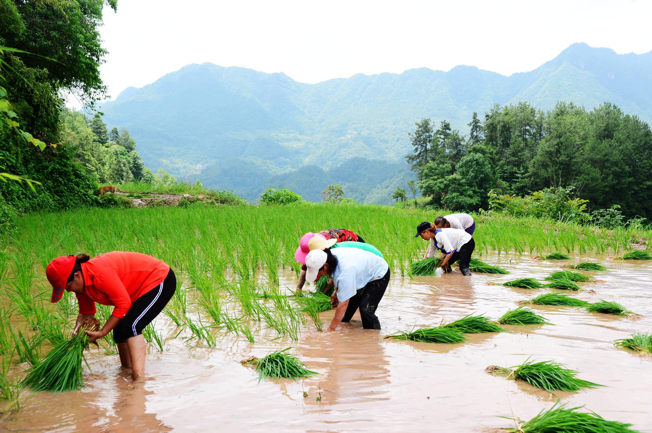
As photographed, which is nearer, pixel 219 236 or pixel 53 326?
pixel 53 326

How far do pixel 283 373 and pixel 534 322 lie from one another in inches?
99.1

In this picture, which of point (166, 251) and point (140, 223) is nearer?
point (166, 251)

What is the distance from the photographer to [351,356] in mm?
3076

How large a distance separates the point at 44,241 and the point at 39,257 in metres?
1.04

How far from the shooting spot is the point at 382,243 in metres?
7.14

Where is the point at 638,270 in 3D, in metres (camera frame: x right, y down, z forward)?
(5.22, 0.91, 6.54)

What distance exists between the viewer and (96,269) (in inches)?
101

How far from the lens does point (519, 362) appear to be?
2.84m

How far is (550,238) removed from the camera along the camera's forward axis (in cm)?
874

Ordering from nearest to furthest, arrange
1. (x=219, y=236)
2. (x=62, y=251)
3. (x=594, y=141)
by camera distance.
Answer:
(x=62, y=251) → (x=219, y=236) → (x=594, y=141)

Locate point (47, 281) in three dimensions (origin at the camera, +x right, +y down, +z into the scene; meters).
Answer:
(-3.51, 0.82, 4.93)

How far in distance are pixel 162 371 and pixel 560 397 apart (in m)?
2.61

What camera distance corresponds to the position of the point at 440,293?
16.6 ft

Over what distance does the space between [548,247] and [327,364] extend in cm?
725

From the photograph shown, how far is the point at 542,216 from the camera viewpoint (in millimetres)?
14508

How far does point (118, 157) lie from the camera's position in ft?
141

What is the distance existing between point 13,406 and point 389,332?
2.77 m

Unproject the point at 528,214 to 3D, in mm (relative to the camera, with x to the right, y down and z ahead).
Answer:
(8160, -68, 15820)

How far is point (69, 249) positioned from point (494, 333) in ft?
18.9

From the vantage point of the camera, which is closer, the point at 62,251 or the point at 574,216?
the point at 62,251

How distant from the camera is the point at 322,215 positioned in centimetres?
1080

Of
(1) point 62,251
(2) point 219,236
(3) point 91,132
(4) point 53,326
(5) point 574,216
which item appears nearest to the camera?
(4) point 53,326
